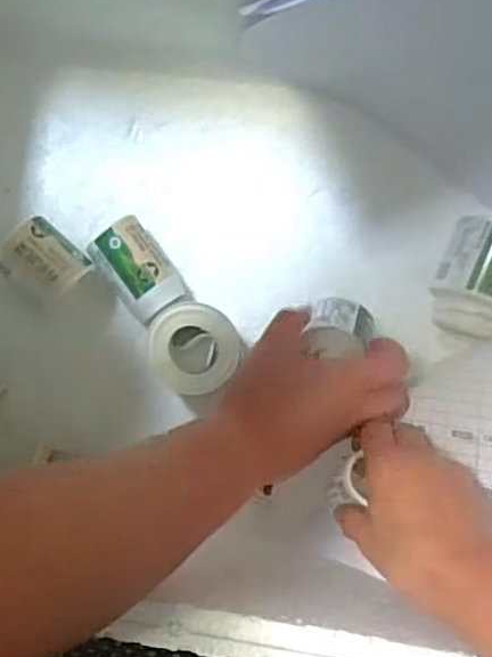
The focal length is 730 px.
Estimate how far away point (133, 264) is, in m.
0.54
